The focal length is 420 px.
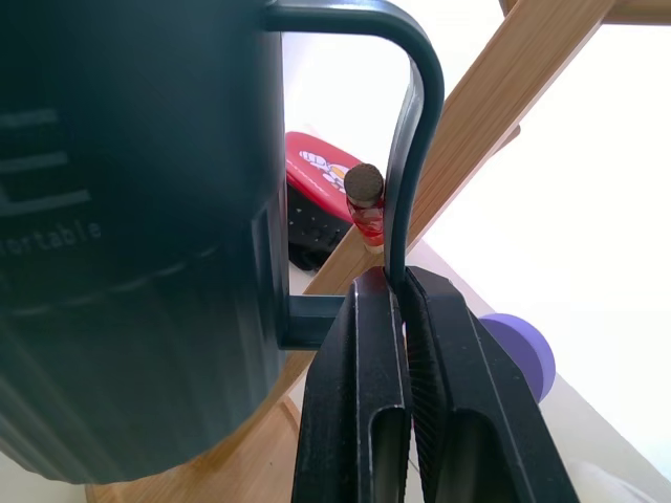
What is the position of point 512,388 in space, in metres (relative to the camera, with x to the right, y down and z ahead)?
(0.027, 0.021, 0.062)

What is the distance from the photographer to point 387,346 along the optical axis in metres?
0.068

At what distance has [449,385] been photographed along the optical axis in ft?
0.201

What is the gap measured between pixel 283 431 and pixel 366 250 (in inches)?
6.98

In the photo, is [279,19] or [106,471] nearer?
[279,19]

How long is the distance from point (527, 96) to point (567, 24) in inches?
0.84

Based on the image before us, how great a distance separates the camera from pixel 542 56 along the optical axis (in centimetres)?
12.3

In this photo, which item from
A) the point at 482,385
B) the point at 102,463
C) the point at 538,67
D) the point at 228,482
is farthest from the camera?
the point at 228,482

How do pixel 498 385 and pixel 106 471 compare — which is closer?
pixel 498 385

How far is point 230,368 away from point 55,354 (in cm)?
3.3

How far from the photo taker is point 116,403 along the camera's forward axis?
0.256 ft

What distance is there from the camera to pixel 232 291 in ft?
0.254

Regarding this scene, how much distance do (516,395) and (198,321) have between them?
0.054 meters

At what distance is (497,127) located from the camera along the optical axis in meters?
0.132

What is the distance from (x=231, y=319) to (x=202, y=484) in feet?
0.606

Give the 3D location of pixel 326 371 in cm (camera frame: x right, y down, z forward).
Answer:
(-0.1, 1.9, 6.6)

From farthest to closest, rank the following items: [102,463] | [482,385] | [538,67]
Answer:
1. [538,67]
2. [102,463]
3. [482,385]

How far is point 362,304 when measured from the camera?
7.7cm

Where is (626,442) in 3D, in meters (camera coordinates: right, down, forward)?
(0.365, 0.236, 0.504)

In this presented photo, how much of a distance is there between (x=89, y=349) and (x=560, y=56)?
144mm

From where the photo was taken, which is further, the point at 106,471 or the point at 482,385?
the point at 106,471

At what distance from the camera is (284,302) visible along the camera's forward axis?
0.336ft

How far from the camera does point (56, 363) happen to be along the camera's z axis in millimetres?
69
